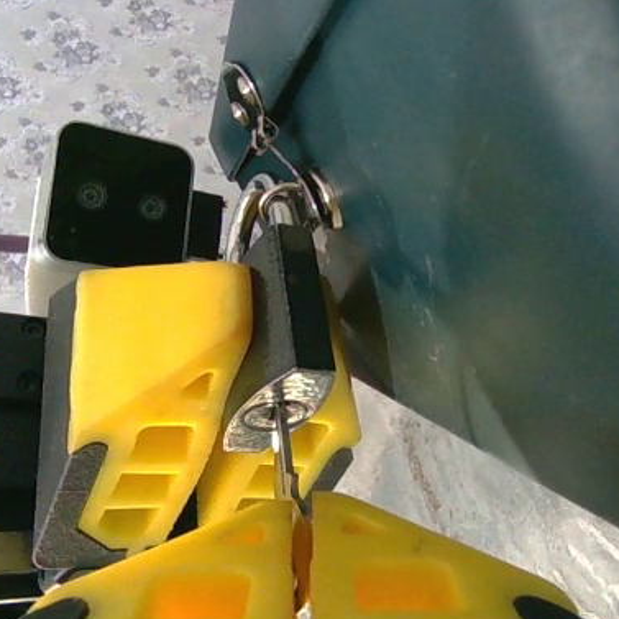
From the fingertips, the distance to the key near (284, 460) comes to 1.7 cm.
